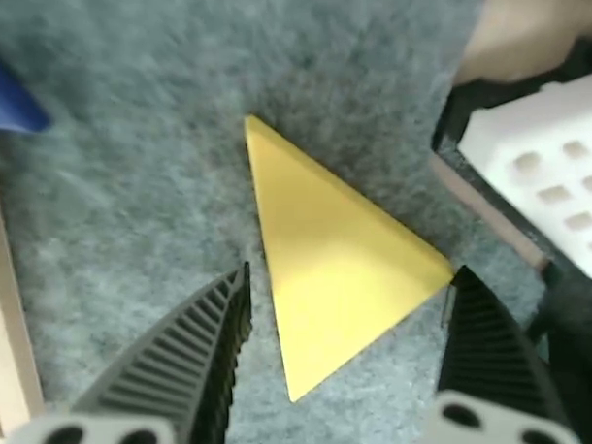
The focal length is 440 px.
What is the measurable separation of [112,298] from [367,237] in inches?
3.18

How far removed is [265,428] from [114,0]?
0.502 ft

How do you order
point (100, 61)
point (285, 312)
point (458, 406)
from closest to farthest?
point (458, 406) → point (100, 61) → point (285, 312)

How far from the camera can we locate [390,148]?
0.366 feet

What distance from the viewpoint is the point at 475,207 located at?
12.2cm

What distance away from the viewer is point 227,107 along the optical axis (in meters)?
0.104

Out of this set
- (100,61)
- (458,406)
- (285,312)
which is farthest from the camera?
(285,312)

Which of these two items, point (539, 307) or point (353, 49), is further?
point (539, 307)

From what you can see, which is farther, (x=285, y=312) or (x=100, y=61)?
(x=285, y=312)

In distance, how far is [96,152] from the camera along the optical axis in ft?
0.359

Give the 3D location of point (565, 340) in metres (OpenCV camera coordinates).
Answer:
(0.083, 0.037, 0.138)

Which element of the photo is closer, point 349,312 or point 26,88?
point 26,88

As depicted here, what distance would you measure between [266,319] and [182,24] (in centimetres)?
8.6

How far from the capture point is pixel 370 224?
115 millimetres

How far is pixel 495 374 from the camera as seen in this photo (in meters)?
0.087

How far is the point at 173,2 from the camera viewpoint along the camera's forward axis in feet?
0.299

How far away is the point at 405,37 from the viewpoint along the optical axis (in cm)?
9.7

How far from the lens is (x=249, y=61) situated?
0.098m

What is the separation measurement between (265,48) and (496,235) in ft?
0.268

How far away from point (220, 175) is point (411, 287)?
6.1 cm

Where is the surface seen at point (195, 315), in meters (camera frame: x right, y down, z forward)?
(-0.024, 0.022, 0.105)

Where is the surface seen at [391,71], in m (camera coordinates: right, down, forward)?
(0.022, -0.034, 0.101)

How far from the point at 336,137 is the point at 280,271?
1.58 inches
